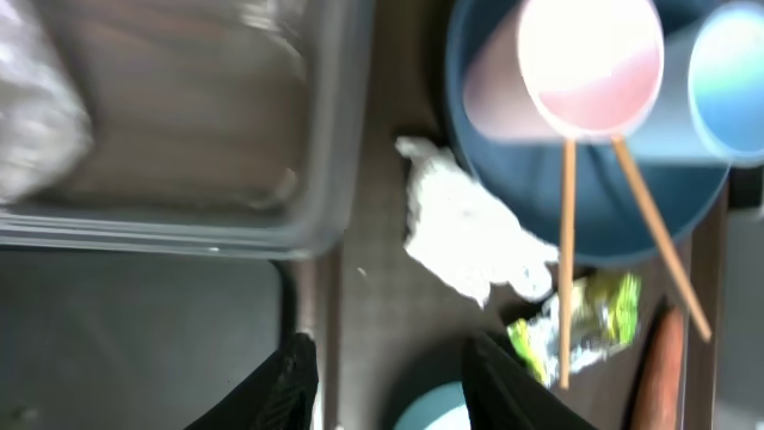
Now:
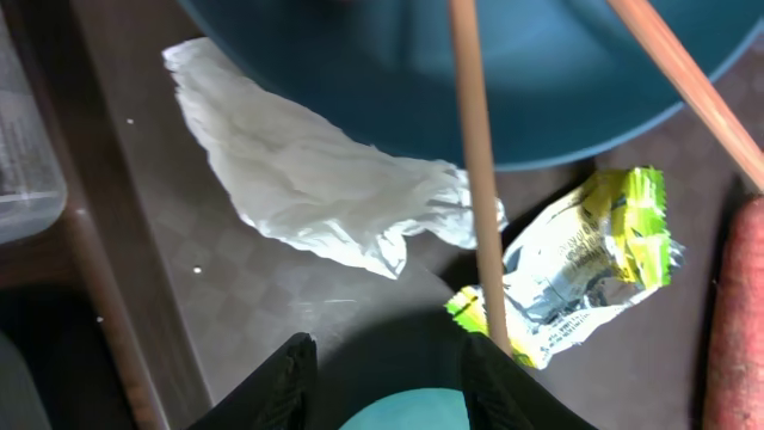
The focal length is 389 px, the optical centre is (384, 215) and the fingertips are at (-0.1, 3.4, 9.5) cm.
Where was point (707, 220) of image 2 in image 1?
[646, 318]
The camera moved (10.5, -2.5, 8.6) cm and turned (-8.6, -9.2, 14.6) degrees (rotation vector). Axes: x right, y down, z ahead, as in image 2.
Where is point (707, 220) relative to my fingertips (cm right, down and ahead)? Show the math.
Match in image 1: (646, 318)
Lens distortion: small
Corrected for the turn = (646, 318) rotated by (8.6, 9.2, -14.6) degrees = (756, 182)
Shift in x = 756 - 707 = 49 px
Pixels from centre = 756 - 384 = 372 px
Depth = (focal length × move right - pixels from centre × move ahead) / shift = (389 × 10.5 - 372 × 8.6) / 49 = (4084.5 - 3199.2) / 49 = 885.3 / 49 = 18.1 cm
Right of the camera ≈ 15.2 cm
Down from the camera ≈ 0.2 cm
From the fingertips = (right, down, depth) - fingertips = (15.2, 0.2, 18.1) - (-0.1, 3.4, 9.5) = (15.3, -3.2, 8.6) cm
If I closed now, would that point be between the fingertips? no
